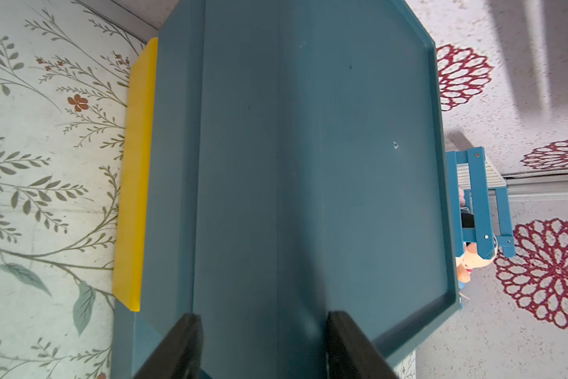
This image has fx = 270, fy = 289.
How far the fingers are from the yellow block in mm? The yellow block is 135 mm away.
